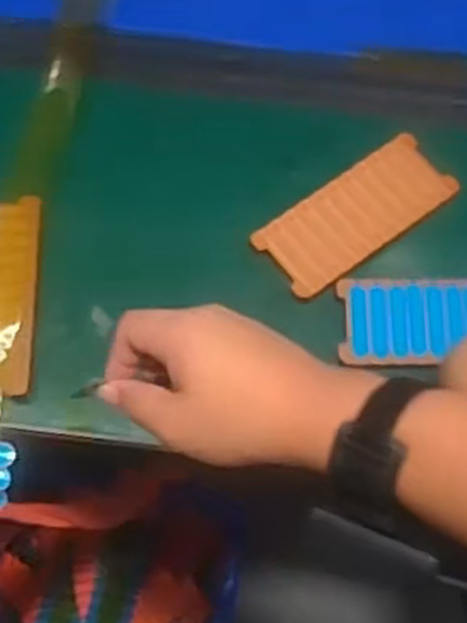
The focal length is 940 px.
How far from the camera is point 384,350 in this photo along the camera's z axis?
0.77m

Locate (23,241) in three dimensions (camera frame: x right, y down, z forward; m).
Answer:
(-0.177, -0.060, 0.812)

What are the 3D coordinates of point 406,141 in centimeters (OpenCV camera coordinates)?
(15.5, -15.3, 82.4)

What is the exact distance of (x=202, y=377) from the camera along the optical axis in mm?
490

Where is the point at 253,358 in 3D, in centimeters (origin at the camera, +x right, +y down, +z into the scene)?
(1.1, 2.4, 49.2)

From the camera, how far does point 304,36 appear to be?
3.526ft

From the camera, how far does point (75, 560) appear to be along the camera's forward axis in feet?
4.37

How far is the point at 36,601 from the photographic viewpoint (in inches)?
54.93

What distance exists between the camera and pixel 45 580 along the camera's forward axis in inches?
54.69

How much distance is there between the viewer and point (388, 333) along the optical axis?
77.1 cm

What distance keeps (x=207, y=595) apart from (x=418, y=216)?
2.404 ft

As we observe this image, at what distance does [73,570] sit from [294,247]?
0.73 meters

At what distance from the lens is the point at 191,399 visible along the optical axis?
48.9cm

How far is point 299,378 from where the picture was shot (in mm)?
483
